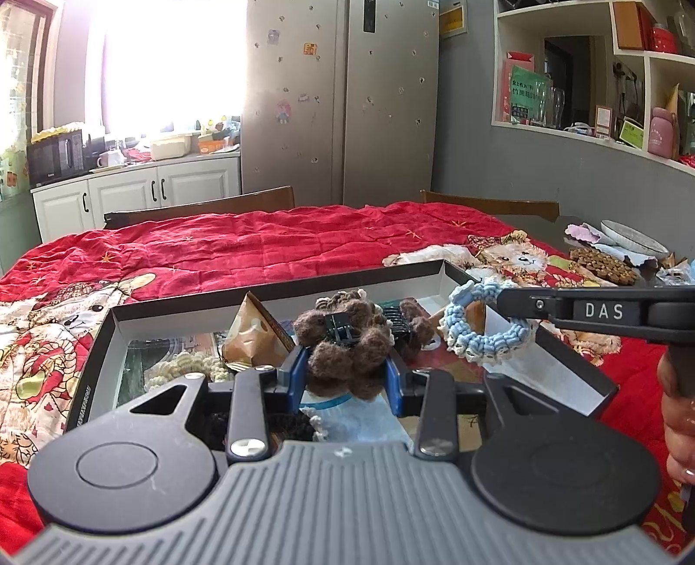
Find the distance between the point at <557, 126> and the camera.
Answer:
Approximately 37.7 in.
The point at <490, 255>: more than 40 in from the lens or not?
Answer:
No
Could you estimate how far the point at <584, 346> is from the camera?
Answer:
About 9.6 in.
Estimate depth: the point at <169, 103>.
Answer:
Close to 65.3 in.
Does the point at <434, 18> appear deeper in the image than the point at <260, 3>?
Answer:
Yes
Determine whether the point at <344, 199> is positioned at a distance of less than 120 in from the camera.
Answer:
Yes
